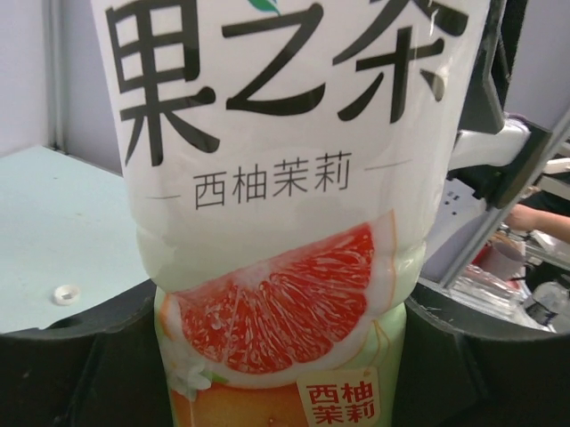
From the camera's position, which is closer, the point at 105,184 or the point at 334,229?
the point at 334,229

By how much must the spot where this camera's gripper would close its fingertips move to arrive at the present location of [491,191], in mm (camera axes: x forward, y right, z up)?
(338, 289, 52)

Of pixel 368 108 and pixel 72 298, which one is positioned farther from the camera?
pixel 72 298

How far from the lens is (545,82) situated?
632mm

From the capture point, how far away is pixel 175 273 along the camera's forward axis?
2.97 inches

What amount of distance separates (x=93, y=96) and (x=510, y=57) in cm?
88.4

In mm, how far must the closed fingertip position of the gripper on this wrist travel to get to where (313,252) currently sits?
80

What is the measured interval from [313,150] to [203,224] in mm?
26

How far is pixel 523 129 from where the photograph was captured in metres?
0.42

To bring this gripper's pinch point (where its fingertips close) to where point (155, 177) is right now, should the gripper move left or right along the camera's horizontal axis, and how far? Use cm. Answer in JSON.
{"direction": "left", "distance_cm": 2.5}

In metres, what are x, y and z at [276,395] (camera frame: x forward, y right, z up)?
(0.077, -0.003, -0.040)

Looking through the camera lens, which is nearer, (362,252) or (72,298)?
(362,252)

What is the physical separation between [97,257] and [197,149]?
2.009ft

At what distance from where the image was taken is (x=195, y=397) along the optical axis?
81mm

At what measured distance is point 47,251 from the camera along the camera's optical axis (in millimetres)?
569

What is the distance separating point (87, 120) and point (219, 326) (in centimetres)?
93.4

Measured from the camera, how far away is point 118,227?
26.32 inches

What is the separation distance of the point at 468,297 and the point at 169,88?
926 mm

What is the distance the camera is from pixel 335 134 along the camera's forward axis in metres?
0.07

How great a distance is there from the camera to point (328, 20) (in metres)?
0.06

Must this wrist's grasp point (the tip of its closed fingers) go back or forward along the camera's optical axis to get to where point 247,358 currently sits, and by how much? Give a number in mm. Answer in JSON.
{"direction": "back", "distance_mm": 74}

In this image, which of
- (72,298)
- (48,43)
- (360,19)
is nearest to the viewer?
(360,19)

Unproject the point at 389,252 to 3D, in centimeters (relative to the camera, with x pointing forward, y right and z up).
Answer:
(7.2, 2.1, -0.7)

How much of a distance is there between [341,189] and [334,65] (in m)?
0.02

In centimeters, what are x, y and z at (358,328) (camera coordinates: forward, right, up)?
(7.3, 1.5, -2.4)

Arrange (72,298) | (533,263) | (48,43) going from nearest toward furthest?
(72,298) < (48,43) < (533,263)

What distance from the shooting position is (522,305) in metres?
0.83
